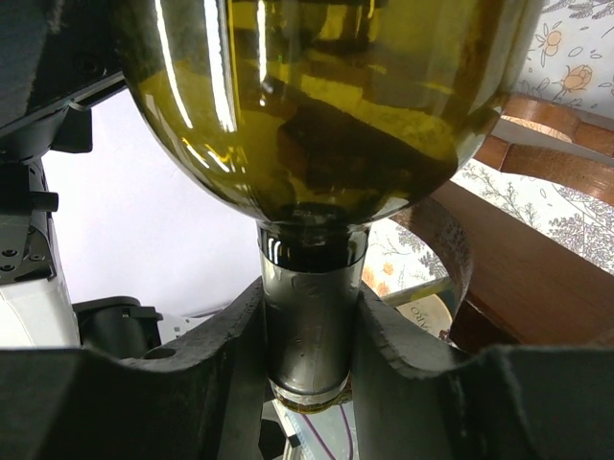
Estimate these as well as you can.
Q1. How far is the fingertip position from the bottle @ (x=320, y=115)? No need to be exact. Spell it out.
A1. ten centimetres

